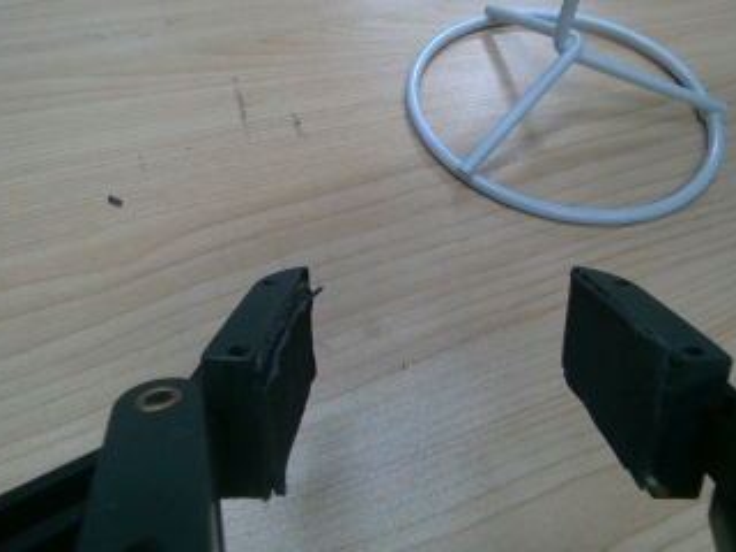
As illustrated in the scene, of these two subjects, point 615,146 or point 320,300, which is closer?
point 320,300

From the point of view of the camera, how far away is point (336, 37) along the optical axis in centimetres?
24.5

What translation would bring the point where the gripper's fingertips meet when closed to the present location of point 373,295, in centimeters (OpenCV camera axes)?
(-1.2, 0.5, 5.6)

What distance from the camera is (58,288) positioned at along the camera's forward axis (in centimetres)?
16.9

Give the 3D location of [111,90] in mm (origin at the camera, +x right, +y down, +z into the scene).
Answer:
(-112, -81, 222)

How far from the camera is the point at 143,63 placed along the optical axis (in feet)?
0.764

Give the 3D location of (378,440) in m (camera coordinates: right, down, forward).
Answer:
(0.003, 0.047, 0.142)

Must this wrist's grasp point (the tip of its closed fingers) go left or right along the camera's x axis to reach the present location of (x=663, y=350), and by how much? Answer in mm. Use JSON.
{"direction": "right", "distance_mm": 28}

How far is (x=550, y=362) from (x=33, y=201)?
0.632ft

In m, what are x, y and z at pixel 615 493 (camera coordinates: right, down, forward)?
(0.068, 0.060, 0.133)

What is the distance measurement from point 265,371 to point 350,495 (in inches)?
3.01

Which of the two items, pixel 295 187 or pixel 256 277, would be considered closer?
pixel 256 277

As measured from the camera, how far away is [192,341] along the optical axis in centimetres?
15.8

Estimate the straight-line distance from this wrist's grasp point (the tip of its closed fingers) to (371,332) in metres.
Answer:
0.053

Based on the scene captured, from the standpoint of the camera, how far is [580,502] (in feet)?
0.433

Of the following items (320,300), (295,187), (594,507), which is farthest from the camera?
(295,187)

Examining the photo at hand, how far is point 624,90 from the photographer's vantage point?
8.90 inches

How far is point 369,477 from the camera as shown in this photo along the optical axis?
0.137 m

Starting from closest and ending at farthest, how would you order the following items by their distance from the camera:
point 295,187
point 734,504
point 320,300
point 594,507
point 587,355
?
1. point 734,504
2. point 587,355
3. point 594,507
4. point 320,300
5. point 295,187

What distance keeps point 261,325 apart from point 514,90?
192mm

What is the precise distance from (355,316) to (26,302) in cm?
10.8

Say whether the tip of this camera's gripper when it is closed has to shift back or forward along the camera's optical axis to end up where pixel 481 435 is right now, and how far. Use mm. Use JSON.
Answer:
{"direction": "forward", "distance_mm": 31}

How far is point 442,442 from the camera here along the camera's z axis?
0.463 ft

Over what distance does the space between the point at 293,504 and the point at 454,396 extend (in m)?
0.054

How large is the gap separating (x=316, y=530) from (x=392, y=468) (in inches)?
0.99

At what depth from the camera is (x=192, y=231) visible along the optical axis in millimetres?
181
